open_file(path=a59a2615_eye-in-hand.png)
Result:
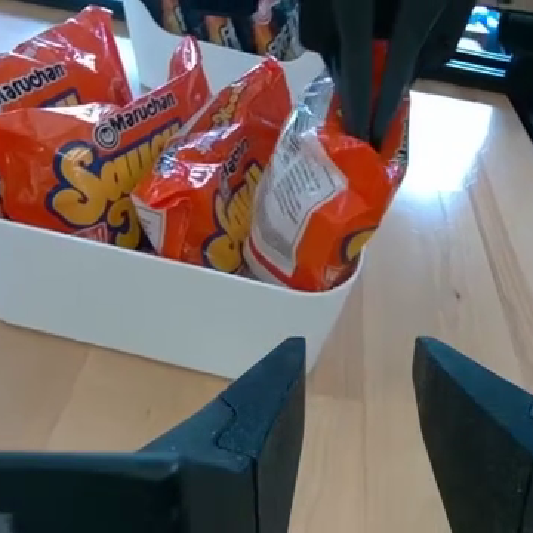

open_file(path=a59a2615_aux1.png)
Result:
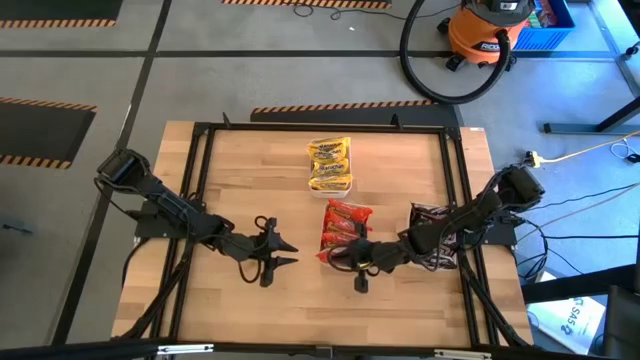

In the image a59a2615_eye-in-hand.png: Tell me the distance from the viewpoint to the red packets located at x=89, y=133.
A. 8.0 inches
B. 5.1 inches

A.

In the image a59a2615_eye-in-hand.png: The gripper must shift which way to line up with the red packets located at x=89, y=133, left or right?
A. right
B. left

B.

